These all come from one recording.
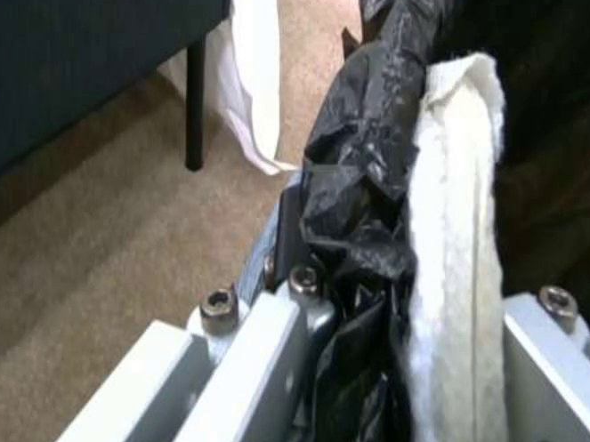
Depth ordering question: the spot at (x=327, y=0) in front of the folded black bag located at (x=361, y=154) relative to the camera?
no

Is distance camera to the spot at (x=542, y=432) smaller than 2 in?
no

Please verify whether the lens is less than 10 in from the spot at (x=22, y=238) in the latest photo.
no

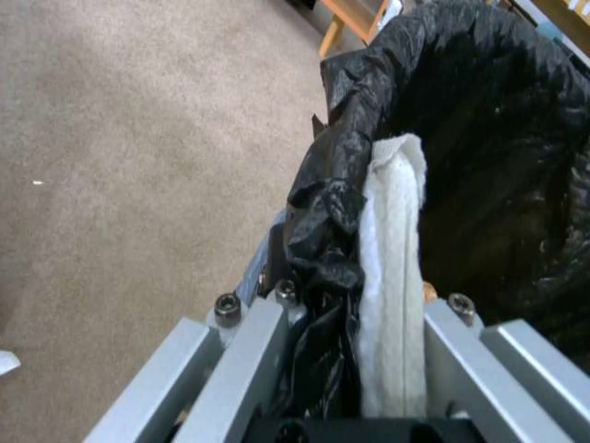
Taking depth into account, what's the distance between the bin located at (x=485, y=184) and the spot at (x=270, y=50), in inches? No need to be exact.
40

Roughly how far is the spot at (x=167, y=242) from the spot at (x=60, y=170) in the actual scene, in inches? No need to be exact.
8

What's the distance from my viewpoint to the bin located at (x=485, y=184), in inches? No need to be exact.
8

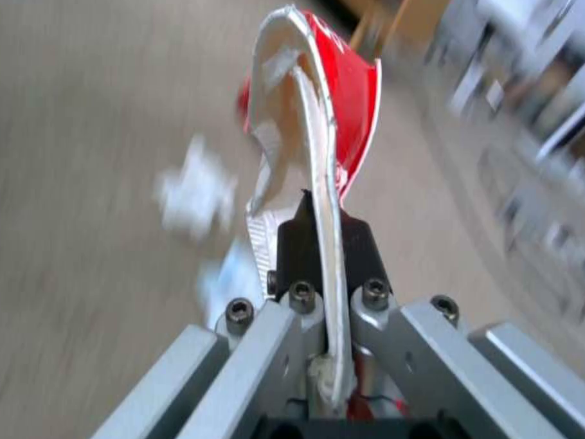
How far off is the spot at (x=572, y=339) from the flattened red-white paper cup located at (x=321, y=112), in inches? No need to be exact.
39

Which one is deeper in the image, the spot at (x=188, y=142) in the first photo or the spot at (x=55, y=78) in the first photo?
spot at (x=188, y=142) in the first photo

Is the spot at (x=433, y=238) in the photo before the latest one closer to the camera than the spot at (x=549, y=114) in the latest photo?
yes

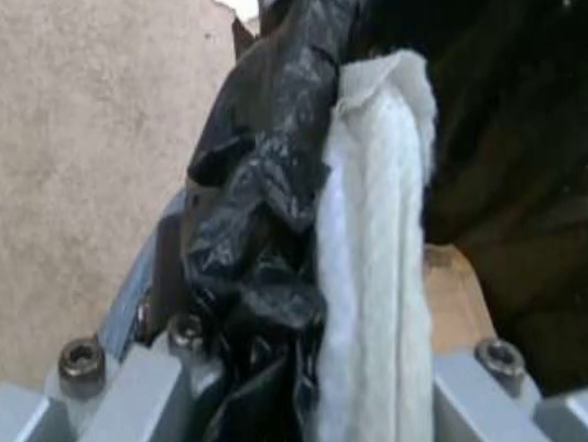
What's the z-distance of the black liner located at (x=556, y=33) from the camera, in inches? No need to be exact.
8

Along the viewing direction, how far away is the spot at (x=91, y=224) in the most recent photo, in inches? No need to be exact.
19

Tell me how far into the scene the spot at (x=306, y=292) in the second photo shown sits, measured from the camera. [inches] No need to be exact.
4

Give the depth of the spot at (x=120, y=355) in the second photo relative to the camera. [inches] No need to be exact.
17

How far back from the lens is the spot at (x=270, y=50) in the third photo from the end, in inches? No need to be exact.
43

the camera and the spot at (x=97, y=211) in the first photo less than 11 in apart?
no

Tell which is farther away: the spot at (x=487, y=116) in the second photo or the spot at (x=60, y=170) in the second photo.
spot at (x=60, y=170) in the second photo

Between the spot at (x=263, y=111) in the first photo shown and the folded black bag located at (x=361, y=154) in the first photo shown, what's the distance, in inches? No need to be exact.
22

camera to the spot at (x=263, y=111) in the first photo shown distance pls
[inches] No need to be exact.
25

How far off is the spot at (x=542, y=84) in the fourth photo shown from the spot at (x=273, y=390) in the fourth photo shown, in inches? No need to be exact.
6

